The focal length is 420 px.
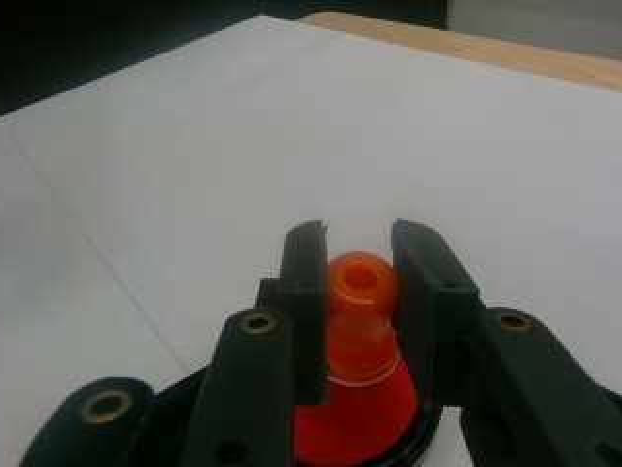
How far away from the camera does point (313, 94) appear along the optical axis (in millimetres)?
323

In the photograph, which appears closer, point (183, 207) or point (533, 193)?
point (533, 193)

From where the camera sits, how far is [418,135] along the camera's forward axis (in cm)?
26.2

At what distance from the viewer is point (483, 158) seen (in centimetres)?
23.4

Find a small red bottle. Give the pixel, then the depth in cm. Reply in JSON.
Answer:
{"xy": [358, 409], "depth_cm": 12.9}

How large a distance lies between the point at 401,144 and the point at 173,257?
0.146 m

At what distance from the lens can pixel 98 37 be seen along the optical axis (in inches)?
18.31

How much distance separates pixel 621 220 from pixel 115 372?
226mm

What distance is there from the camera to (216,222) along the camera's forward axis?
0.742 ft

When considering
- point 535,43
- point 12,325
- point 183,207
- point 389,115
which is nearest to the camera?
point 12,325

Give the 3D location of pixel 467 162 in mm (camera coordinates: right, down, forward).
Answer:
(88, -40, 234)

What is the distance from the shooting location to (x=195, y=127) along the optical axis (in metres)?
0.310

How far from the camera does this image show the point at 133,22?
0.487 m

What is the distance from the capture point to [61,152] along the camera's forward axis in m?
0.309

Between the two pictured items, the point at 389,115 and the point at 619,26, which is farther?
the point at 619,26

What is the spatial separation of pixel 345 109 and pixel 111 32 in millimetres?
331

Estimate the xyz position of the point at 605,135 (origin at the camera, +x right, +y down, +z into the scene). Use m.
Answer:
(0.168, -0.056, 0.235)

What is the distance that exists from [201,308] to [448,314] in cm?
13.4
